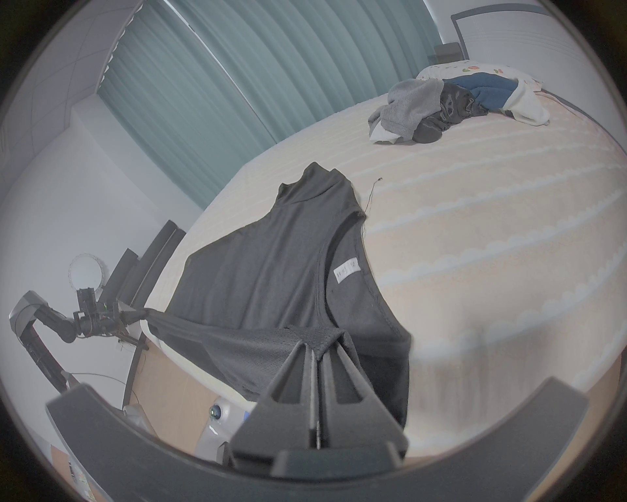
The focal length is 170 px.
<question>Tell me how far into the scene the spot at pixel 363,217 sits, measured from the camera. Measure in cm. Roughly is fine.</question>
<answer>roughly 23 cm</answer>
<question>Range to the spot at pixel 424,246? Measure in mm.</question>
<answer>roughly 165 mm</answer>
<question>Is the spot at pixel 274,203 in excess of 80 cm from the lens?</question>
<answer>no</answer>
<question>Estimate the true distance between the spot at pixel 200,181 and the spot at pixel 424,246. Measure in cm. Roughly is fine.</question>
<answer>roughly 259 cm</answer>
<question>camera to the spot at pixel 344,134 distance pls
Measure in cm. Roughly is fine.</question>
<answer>roughly 52 cm</answer>
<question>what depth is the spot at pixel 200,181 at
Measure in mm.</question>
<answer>roughly 1933 mm</answer>
